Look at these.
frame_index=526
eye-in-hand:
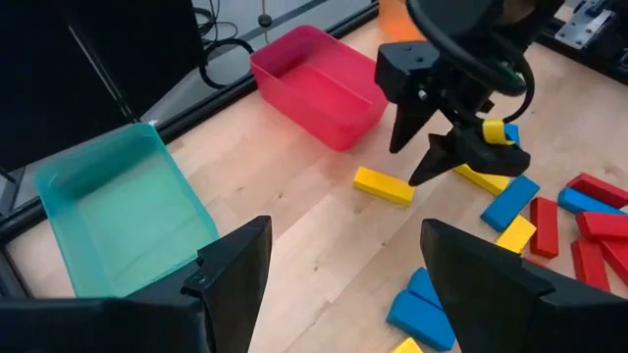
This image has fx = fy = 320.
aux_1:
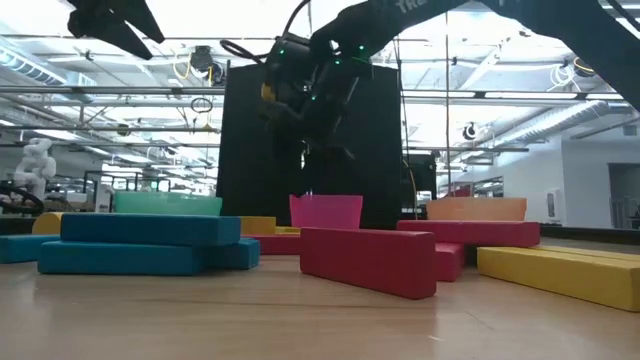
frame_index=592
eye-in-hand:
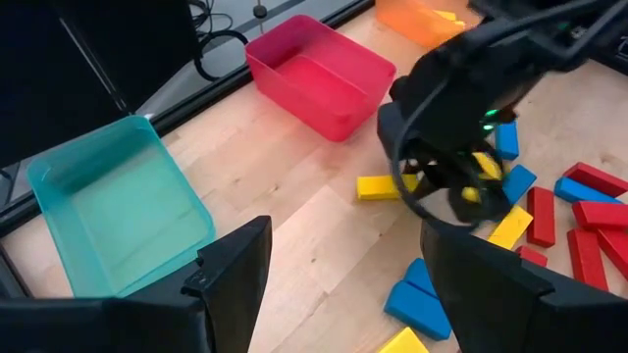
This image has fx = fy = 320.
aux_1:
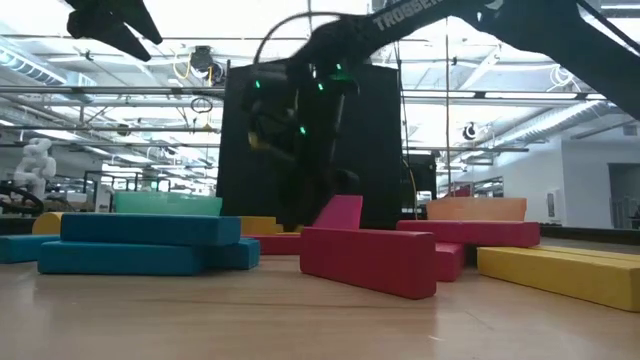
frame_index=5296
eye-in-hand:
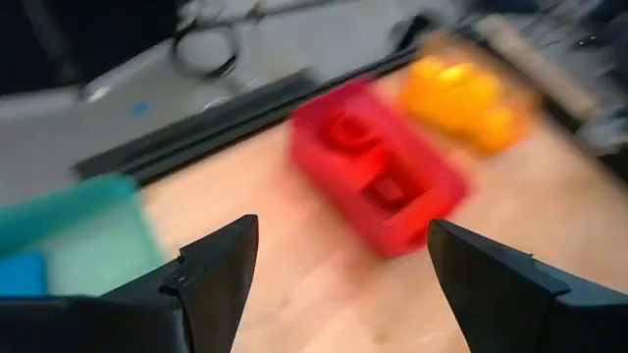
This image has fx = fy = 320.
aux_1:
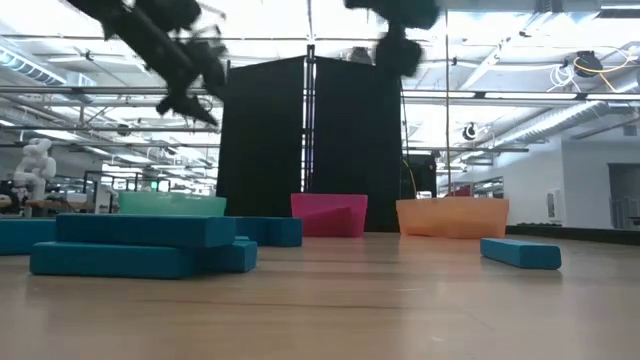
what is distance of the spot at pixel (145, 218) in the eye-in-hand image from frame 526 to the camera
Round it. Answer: ~37cm
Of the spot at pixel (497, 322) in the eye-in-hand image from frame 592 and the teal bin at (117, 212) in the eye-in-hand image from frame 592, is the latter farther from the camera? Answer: yes
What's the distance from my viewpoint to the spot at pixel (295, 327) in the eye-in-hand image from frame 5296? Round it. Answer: ~28cm
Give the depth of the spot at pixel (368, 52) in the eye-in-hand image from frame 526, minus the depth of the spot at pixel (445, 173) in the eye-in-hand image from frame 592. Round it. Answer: 27cm
